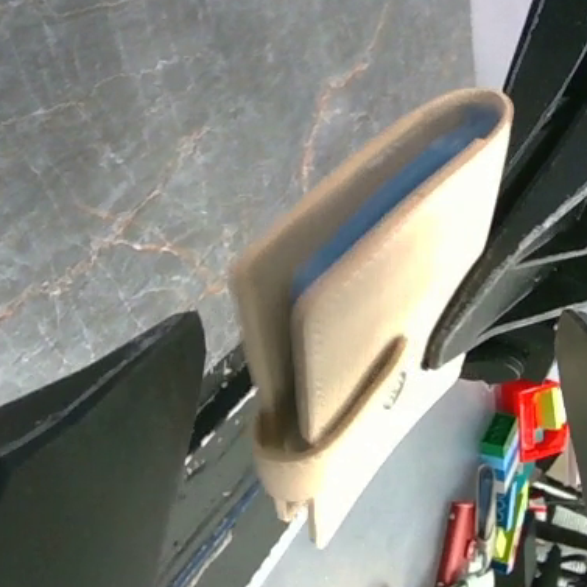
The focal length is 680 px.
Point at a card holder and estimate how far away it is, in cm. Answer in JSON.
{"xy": [346, 281], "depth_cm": 11.7}
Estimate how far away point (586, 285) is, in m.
0.231
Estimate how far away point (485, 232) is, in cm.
17.5
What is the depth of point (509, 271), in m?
0.196
